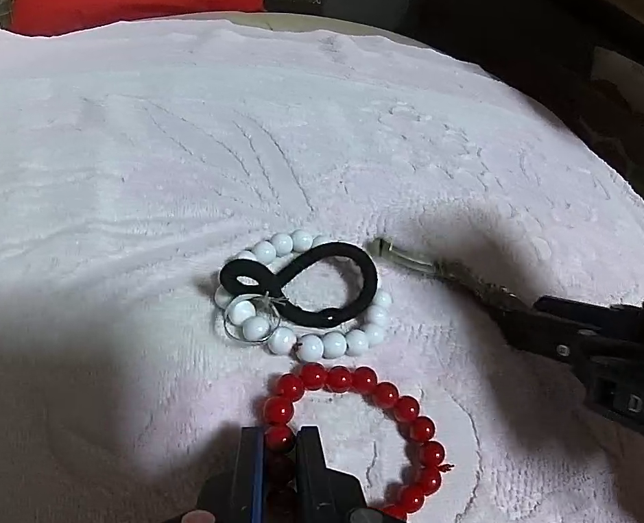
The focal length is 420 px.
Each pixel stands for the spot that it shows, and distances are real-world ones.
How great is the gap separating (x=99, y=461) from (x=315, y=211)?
0.14 m

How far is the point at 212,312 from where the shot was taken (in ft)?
0.49

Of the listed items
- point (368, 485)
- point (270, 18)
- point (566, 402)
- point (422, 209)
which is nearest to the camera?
point (368, 485)

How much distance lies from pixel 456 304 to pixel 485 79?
0.37m

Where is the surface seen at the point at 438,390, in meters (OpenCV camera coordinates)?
(0.045, 0.047, 0.151)

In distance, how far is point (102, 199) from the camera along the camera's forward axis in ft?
0.59

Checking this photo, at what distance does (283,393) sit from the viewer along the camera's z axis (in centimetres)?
13.1

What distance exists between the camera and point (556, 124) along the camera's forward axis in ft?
1.39

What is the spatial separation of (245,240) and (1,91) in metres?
0.28

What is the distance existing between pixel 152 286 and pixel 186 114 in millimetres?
141

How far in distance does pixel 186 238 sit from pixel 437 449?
0.420 ft

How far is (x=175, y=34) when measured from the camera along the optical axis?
0.36m

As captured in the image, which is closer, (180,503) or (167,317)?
(180,503)

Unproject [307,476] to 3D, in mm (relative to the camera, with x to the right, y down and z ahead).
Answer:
(-3, 50, 90)

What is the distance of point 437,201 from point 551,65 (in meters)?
0.69

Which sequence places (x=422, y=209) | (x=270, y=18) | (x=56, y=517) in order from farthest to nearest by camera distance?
(x=270, y=18) → (x=422, y=209) → (x=56, y=517)

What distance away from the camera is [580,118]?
2.147 feet

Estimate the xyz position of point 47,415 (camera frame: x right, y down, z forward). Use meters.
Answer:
(-0.089, 0.048, 0.108)

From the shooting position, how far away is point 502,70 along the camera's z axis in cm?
77.4

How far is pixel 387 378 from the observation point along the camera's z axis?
14.8 cm

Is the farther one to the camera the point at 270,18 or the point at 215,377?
the point at 270,18

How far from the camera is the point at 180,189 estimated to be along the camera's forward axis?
0.19 metres

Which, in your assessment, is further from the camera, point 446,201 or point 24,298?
point 446,201
